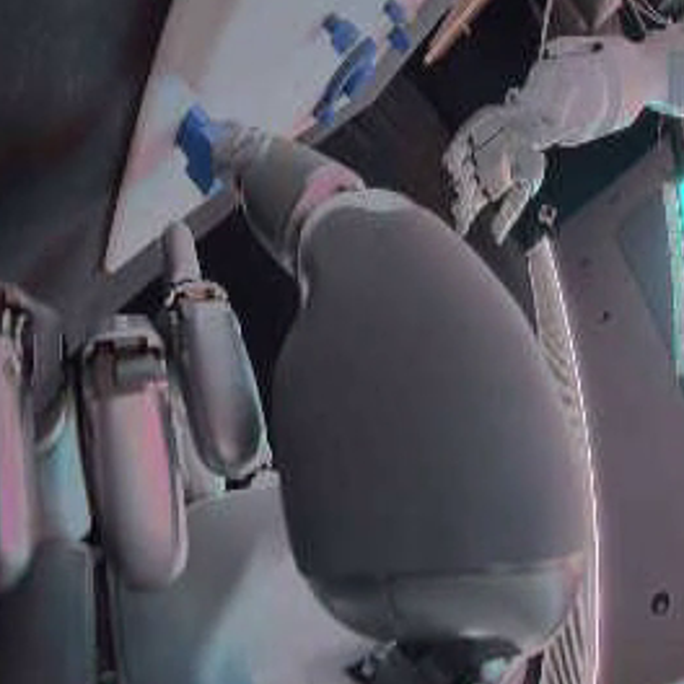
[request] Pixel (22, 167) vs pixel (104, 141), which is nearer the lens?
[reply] Pixel (22, 167).
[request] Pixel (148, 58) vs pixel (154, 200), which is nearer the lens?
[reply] Pixel (148, 58).
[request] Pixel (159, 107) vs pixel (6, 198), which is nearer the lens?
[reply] Pixel (6, 198).
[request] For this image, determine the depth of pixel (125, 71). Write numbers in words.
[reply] Eight centimetres.
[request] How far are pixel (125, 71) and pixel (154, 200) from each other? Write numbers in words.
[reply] Eight centimetres.
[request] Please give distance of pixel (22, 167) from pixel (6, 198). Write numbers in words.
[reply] One centimetre.
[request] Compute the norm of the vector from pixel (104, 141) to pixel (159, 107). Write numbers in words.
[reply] Two centimetres.
